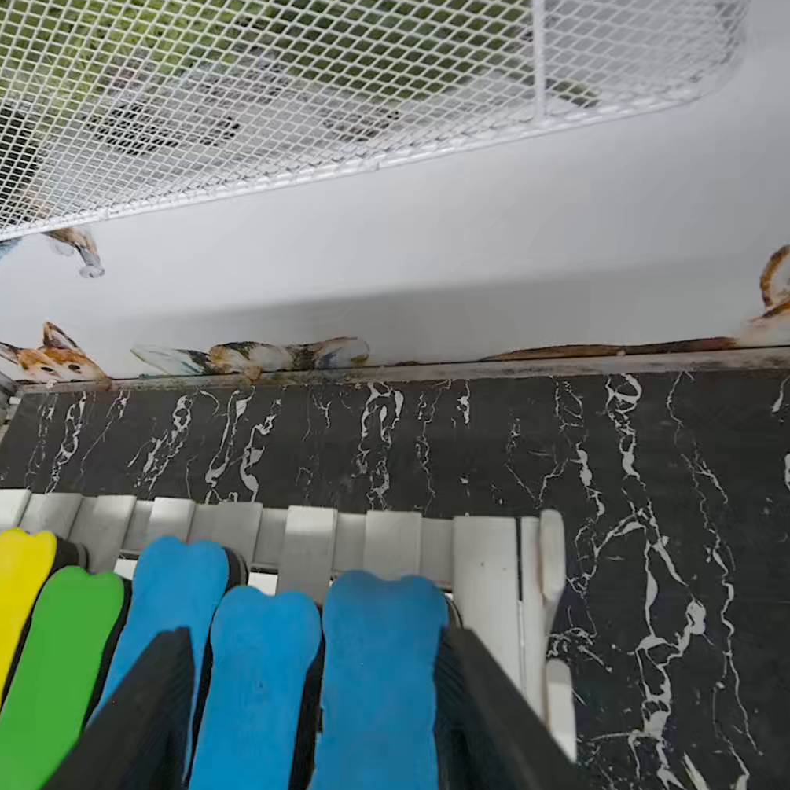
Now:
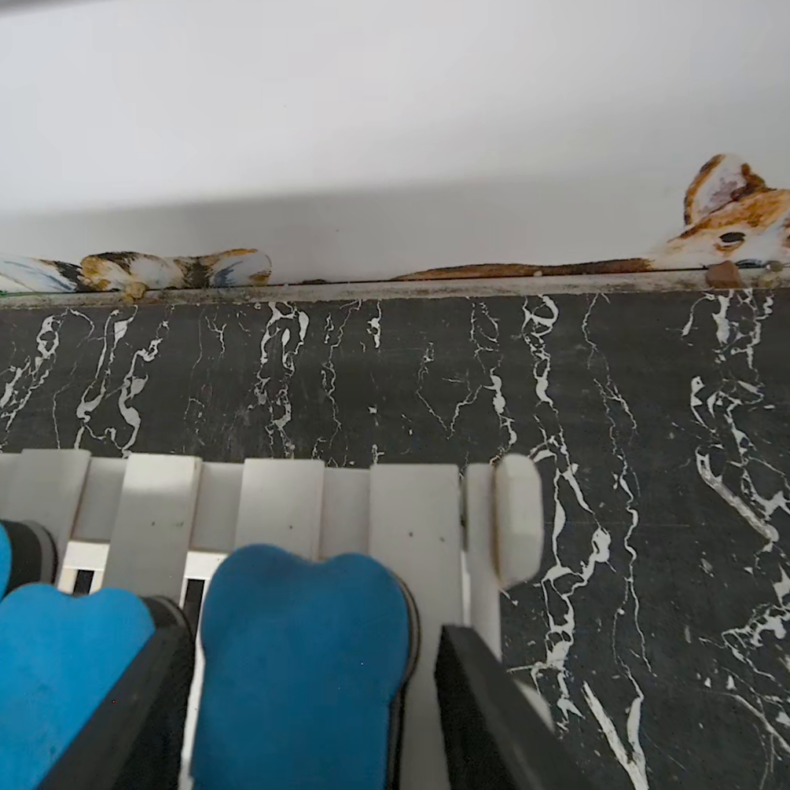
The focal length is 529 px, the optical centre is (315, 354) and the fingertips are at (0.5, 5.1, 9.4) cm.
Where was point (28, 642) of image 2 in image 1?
[243, 620]
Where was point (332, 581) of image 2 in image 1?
[401, 593]
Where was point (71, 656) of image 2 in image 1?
[269, 630]
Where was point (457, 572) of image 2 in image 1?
[513, 596]
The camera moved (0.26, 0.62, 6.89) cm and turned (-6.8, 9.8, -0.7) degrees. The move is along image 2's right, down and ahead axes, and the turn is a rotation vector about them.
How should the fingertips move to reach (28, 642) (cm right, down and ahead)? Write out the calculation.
Match in image 1: (243, 620)
Lens distortion: small
With the camera's turn undone = (243, 620) rotated by (6.8, -9.8, 0.7) degrees = (151, 552)
Shift in x = 151 − 28 = 123 px
Pixels from centre = 151 − 315 = -164 px
Depth = (focal length × move right − pixels from centre × move ahead) ÷ shift = (529 × 0.26 − (-164) × 6.89) ÷ 123 = (137.54 − (-1129.96)) ÷ 123 = 1267.5 ÷ 123 = 10.3 cm
Right of the camera ≈ -5.6 cm
Down from the camera ≈ 5.2 cm
Offset = (right, down, depth) − fingertips = (-5.6, 5.2, 10.3) − (0.5, 5.1, 9.4) = (-6.1, 0.1, 0.9) cm
Between the fingers? no
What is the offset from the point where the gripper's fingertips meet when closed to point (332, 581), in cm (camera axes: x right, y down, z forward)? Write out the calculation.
Match in image 1: (401, 593)
Lens distortion: small, but non-square pixels can throw off triangulation
Depth by eye ≈ 9.7 cm
Right of the camera ≈ 0.3 cm
Down from the camera ≈ 3.9 cm
Offset = (right, down, depth) − fingertips = (0.3, 3.9, 9.7) − (0.5, 5.1, 9.4) = (-0.2, -1.2, 0.3) cm
Between the fingers? maybe
